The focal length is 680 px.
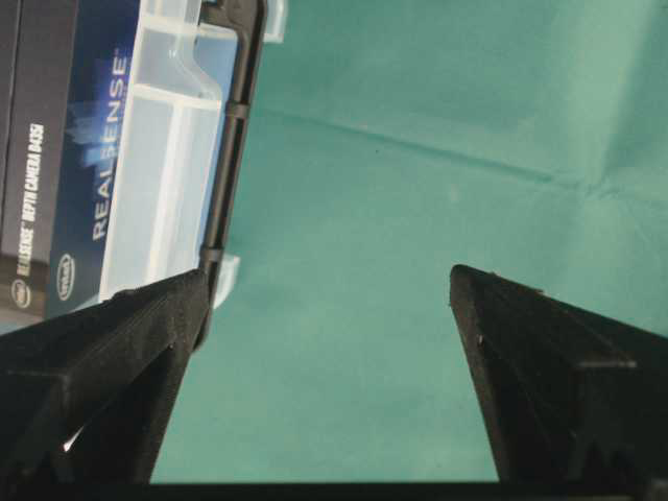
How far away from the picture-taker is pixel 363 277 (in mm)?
381

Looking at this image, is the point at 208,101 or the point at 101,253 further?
the point at 101,253

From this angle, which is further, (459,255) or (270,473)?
(270,473)

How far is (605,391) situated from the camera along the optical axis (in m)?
0.086

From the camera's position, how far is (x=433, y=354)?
38.7 cm

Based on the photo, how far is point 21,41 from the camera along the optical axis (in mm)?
248

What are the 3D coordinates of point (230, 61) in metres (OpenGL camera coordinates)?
(-0.037, 0.074, -0.252)

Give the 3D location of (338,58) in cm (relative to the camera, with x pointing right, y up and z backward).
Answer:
(0.4, 10.5, -35.3)

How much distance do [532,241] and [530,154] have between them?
46 mm

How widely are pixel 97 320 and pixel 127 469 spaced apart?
0.027 metres

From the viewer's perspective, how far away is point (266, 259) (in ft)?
1.264

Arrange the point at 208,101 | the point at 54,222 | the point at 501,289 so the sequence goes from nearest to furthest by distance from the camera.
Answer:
1. the point at 501,289
2. the point at 208,101
3. the point at 54,222

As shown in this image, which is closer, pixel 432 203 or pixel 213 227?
pixel 213 227

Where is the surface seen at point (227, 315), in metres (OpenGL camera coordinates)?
(-0.061, -0.033, -0.397)

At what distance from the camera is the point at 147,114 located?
0.204 m

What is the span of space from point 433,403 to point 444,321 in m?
0.050

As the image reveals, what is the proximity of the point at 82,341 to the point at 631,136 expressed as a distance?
1.036 ft

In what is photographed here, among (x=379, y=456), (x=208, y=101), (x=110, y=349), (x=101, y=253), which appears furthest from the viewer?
(x=379, y=456)

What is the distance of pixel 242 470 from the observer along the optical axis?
1.381 ft

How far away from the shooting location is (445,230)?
0.368 m

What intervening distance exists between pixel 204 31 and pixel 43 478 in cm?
16.6

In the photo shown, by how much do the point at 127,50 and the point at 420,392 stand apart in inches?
9.45

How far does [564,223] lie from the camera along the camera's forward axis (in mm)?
359
